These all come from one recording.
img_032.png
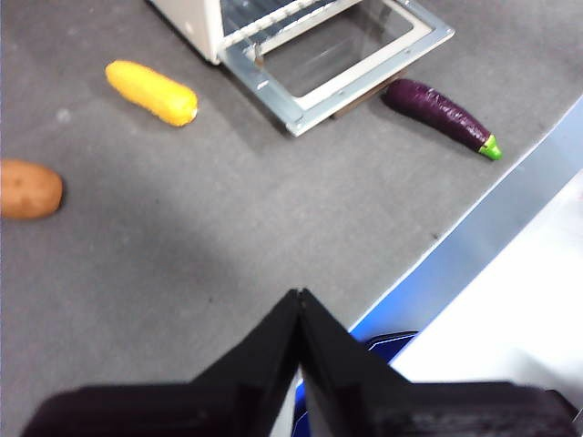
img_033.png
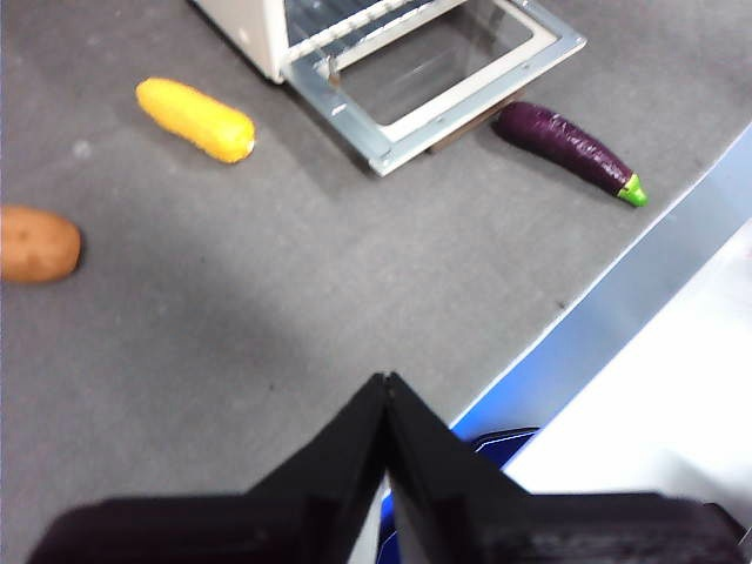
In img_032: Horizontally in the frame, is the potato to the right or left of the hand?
left
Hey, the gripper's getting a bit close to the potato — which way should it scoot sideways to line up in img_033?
left
